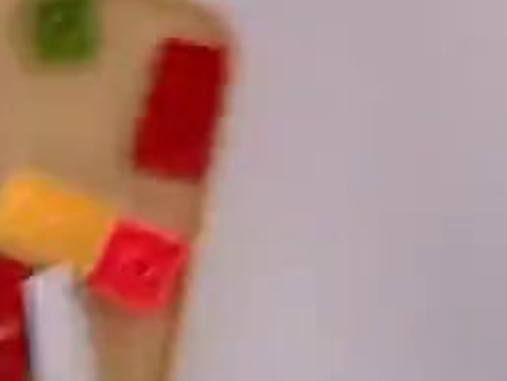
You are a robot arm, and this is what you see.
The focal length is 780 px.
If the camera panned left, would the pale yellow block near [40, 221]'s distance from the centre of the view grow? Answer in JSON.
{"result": "no"}

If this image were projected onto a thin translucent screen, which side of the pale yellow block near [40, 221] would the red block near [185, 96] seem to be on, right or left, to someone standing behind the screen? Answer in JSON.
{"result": "left"}

